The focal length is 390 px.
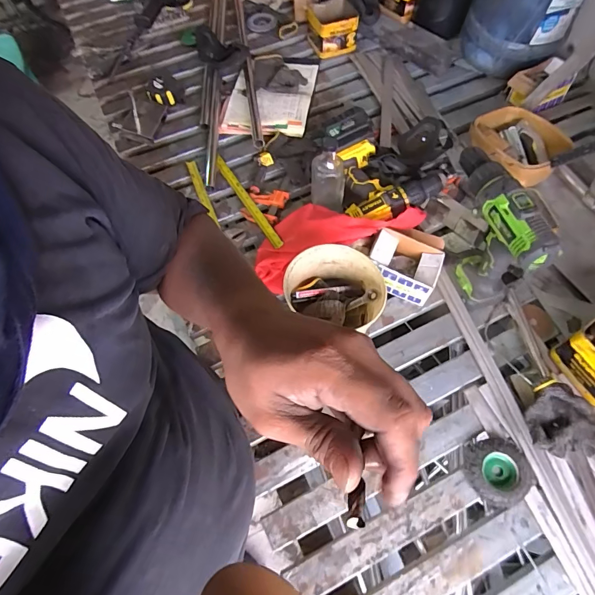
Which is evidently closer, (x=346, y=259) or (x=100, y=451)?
(x=100, y=451)

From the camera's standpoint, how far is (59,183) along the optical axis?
0.240 m

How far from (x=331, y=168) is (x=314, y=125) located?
0.275 m

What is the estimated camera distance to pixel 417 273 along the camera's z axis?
69.6 cm

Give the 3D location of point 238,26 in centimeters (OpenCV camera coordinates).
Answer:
(-17.6, -80.6, 115.0)

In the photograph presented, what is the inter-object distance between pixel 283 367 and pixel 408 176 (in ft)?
2.460

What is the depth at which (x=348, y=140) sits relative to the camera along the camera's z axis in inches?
32.94

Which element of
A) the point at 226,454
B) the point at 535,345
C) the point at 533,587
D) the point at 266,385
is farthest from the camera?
the point at 535,345

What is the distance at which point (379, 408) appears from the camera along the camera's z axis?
19.3cm

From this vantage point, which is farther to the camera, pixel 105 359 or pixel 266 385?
pixel 105 359

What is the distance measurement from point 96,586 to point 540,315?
2.555ft

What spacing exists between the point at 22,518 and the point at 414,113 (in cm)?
103.6

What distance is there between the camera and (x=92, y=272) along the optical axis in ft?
0.836

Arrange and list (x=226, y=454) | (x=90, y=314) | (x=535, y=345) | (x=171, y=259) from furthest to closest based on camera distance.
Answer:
(x=535, y=345), (x=226, y=454), (x=171, y=259), (x=90, y=314)

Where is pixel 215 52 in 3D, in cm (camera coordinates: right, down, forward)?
(-21.9, -65.0, 102.8)

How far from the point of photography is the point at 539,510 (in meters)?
0.578

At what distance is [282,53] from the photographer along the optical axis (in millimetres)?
1079

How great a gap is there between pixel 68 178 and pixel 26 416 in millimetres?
146

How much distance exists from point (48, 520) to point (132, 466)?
0.070 metres

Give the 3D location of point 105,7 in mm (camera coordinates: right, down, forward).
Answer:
(-598, -905, 1208)

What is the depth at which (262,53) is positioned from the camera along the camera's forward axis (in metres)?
1.086

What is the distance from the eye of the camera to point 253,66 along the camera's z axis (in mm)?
1027

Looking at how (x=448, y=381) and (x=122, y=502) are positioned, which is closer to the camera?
(x=122, y=502)
